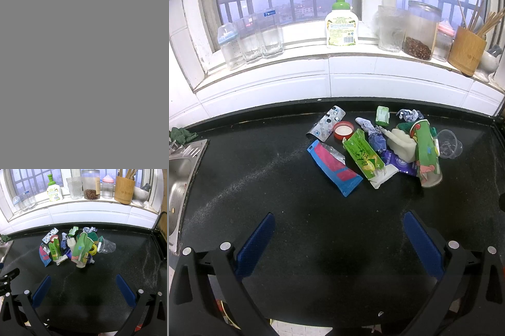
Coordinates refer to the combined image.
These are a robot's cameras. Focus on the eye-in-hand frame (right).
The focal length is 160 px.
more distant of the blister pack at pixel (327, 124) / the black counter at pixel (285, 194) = blister pack
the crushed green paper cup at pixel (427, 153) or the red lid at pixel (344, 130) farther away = red lid
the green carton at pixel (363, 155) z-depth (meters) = 0.311
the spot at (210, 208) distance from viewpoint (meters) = 0.288
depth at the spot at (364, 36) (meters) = 0.310
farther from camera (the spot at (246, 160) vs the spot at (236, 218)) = spot at (246, 160)
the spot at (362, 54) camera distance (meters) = 0.298
